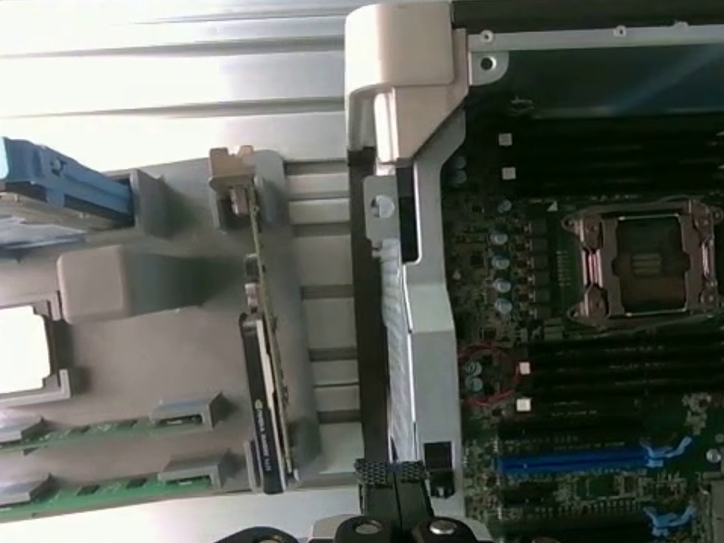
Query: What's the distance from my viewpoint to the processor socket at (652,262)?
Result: 0.362m.
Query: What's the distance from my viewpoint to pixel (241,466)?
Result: I'd say 0.368m.
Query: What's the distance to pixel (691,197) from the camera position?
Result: The depth is 0.363m.
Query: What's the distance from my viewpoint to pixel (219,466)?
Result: It's 0.354m away.
